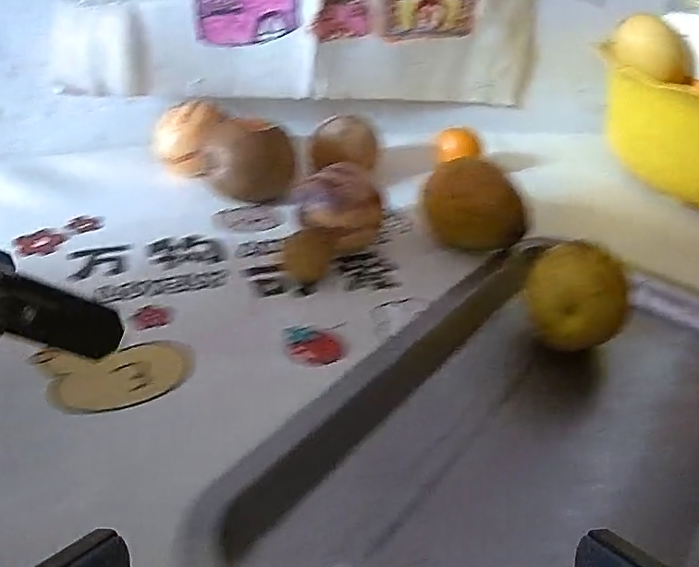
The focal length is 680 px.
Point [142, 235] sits 385 mm from the camera.
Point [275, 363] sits 297 mm from the camera.
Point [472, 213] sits 369 mm from the camera.
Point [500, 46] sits 544 mm from the camera.
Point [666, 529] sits 227 mm from the camera.
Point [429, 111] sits 558 mm from the camera.
